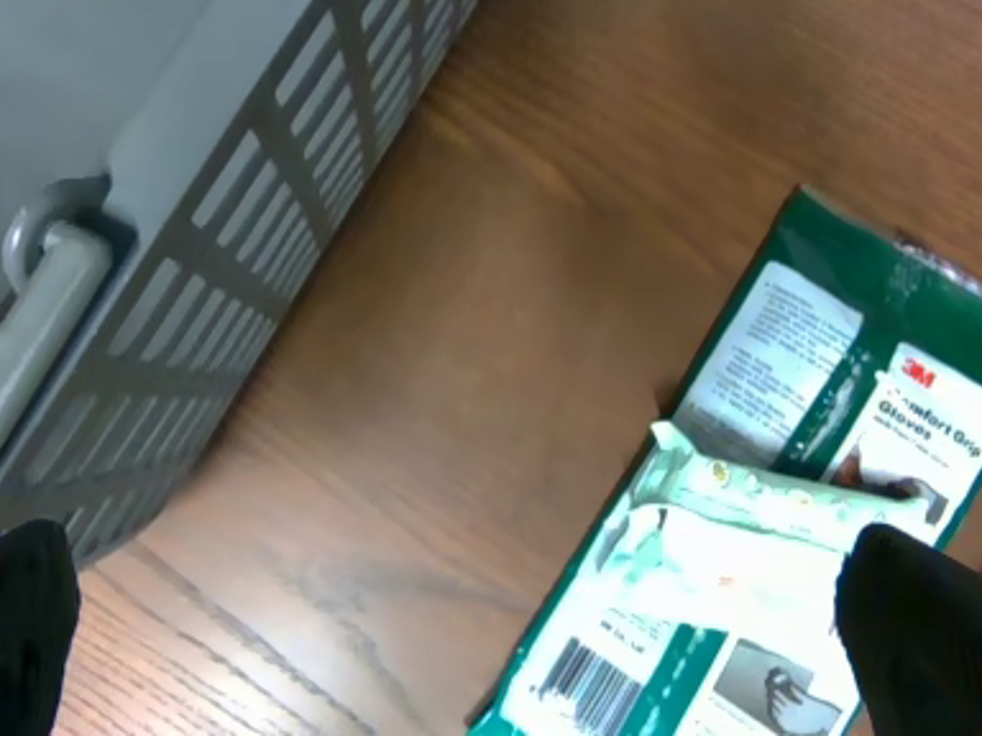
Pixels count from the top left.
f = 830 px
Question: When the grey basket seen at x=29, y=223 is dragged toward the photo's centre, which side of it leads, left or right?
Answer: right

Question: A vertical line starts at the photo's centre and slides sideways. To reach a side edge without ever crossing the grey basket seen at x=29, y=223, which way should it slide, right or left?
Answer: right

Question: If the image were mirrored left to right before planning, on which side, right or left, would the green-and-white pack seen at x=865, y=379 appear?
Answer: left

